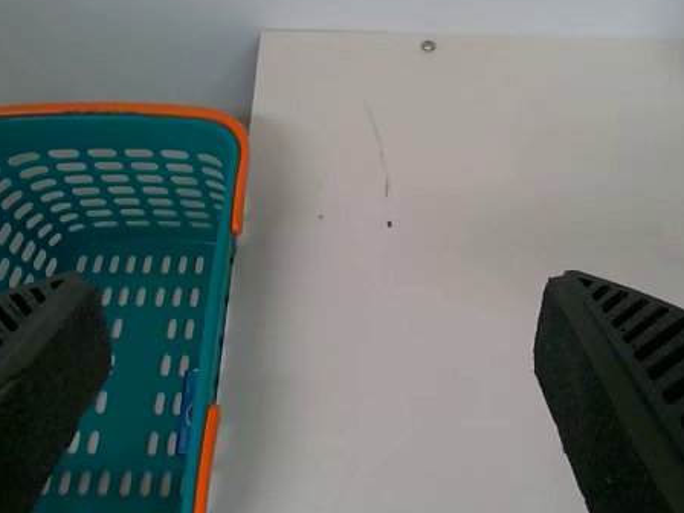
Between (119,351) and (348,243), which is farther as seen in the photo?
(119,351)

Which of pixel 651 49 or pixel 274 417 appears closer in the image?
pixel 274 417

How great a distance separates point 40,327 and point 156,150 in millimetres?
473

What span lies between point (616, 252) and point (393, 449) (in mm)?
248

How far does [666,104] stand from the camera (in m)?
0.560

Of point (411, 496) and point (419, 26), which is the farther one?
point (419, 26)

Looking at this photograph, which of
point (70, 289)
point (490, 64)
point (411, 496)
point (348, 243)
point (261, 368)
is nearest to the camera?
point (70, 289)

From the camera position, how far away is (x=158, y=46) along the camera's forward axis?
25.01 inches

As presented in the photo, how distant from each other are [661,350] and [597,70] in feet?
1.875

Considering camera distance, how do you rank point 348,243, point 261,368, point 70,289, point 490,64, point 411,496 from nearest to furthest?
point 70,289 < point 411,496 < point 261,368 < point 348,243 < point 490,64

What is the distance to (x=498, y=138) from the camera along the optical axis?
1.788 ft

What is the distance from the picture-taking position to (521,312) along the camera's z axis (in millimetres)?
470

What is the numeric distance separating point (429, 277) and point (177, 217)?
0.948 feet

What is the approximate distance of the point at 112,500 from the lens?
54.7 centimetres

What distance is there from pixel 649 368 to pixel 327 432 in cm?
37.0

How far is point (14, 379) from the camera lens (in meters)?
0.086

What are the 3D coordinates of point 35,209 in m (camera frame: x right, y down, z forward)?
(-0.300, -0.046, 0.590)

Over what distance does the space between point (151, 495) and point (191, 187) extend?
28.6 centimetres

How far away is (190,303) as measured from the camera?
0.630 metres

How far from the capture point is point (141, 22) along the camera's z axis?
1.990ft

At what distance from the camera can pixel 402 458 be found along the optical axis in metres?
0.424

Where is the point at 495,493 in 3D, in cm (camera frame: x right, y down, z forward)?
(10.6, 16.4, 41.2)

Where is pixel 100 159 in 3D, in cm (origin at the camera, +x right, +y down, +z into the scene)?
(-22.4, -9.0, 55.6)
